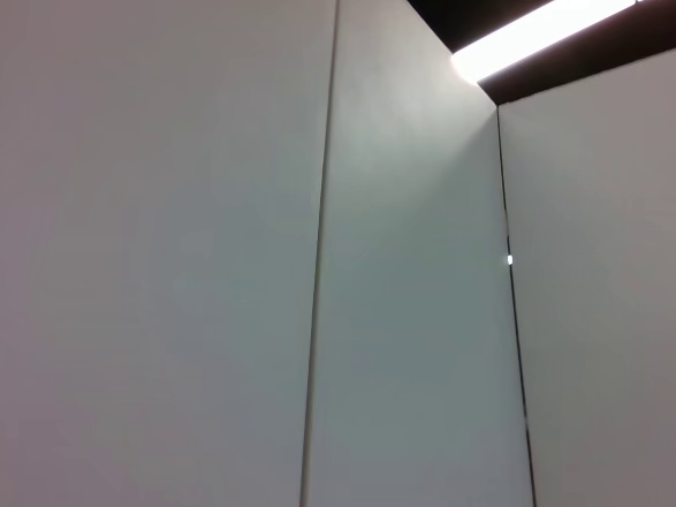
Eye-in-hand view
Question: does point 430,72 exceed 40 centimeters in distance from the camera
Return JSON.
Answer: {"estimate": true}

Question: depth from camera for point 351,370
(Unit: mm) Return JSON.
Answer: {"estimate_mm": 603}

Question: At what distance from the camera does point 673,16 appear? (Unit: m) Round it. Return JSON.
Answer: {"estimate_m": 2.30}

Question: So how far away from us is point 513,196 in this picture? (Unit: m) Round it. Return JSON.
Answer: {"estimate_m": 0.99}

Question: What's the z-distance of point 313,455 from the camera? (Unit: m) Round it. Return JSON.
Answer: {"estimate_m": 0.54}

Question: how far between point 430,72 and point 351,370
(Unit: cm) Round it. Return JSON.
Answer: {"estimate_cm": 47}

